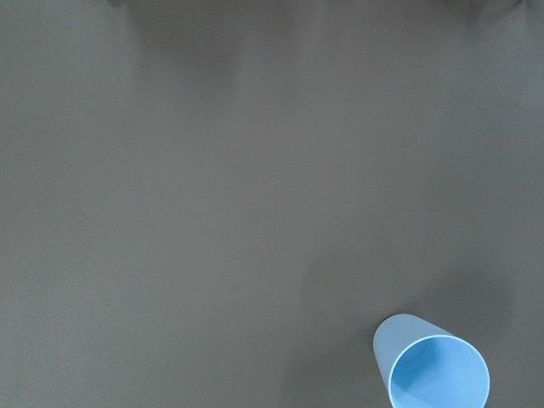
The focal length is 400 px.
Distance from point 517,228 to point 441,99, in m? Looks like 0.141 metres.
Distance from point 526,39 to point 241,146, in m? Looks like 0.284 metres.
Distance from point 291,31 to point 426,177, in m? Looks like 0.183 metres.
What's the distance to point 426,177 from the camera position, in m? Maybe 0.368 metres.
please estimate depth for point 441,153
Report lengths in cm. 36.8 centimetres from the camera.
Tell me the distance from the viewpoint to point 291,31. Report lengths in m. Maybe 0.361 metres.
